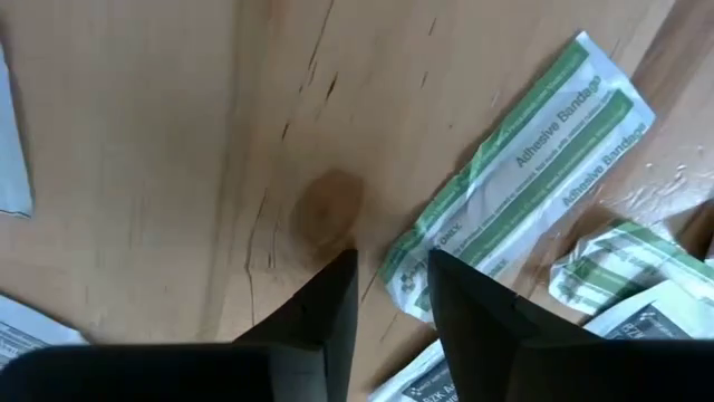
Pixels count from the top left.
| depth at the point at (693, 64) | 88 millimetres |
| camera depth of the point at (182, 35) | 76 millimetres |
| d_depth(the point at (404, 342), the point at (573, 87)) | 30 millimetres |
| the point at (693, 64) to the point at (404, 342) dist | 108 millimetres |
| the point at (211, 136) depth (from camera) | 85 millimetres |
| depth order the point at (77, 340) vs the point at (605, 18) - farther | the point at (77, 340) |
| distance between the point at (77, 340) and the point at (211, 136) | 77 millimetres |
